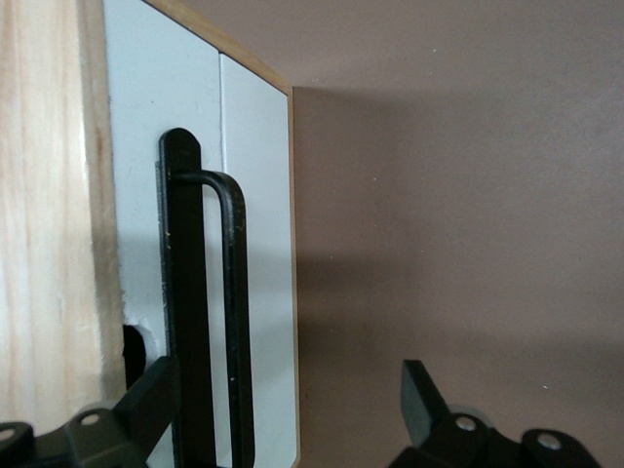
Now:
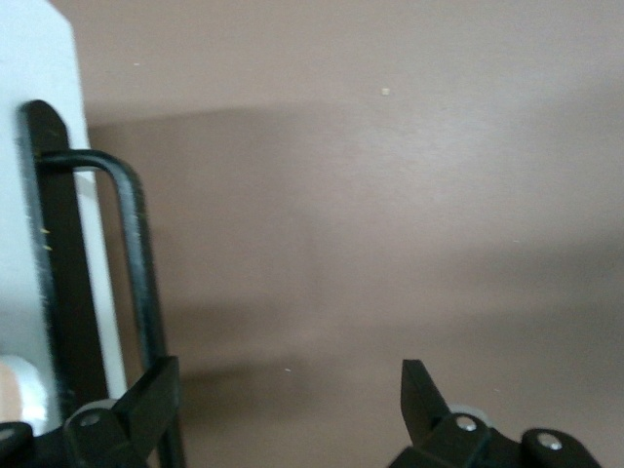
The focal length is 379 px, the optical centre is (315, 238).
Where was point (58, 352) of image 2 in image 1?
moved
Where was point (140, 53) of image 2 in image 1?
[440, 39]
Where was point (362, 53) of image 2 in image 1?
out of view
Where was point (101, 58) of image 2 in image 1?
[400, 46]
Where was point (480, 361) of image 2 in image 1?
out of view
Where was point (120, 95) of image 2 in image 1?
[413, 82]
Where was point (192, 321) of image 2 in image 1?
[449, 314]
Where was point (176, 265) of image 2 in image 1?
[443, 257]
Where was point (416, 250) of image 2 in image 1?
out of view
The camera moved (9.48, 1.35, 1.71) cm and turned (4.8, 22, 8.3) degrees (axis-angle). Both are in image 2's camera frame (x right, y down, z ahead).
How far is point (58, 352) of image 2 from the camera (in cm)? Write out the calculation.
Match in image 1: it moved, so can't triangulate
Estimated depth ≈ 17.5 cm
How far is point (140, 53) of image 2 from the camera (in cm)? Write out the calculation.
Match in image 1: (440, 39)
Lens distortion: small
Without the rotation = (440, 39) rotated by (-4.8, -22, -8.3) degrees = (263, 80)
Parallax in x = 263 - 140 = 123 px
Pixels from centre = 263 - 315 = -52 px
Depth = (focal length * move right - pixels from centre * move ahead) / parallax = (379 * 9.48 - (-52) * 1.71) / 123 = (3592.92 - (-88.92)) / 123 = 3681.84 / 123 = 29.9 cm
